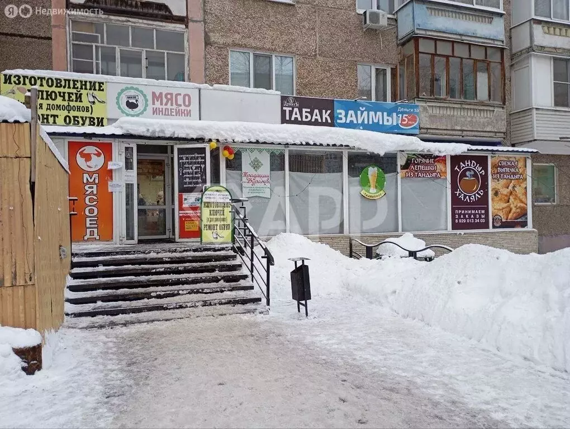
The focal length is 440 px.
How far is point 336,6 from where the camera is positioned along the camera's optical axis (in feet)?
49.7

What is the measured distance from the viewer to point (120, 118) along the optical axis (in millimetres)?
10922

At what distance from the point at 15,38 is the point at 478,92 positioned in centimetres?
1492

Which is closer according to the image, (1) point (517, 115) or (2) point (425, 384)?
(2) point (425, 384)

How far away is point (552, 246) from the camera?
56.4ft

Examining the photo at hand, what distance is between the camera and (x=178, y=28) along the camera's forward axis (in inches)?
532

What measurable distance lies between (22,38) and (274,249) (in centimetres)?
909

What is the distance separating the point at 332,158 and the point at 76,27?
327 inches

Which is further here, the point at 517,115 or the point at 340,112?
the point at 517,115

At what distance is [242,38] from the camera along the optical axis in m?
14.1

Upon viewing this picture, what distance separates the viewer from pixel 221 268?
28.1 ft

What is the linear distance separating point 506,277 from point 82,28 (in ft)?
41.9

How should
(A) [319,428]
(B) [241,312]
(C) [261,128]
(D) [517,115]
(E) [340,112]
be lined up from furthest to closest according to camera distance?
(D) [517,115], (E) [340,112], (C) [261,128], (B) [241,312], (A) [319,428]

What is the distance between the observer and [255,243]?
1145 cm

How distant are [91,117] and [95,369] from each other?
817cm

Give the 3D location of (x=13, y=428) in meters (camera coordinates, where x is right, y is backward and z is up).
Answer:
(-2.15, -3.50, -1.69)

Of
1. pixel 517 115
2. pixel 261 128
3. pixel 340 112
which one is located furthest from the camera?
pixel 517 115

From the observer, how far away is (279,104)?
13250 mm

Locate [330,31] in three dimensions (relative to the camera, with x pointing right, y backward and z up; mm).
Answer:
(1567, -15180, 6295)

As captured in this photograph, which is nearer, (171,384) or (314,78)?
(171,384)

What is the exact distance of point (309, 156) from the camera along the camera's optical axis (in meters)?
12.6

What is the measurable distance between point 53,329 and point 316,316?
3829mm

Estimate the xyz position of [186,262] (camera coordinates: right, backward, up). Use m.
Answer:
(-1.94, -8.74, -0.95)
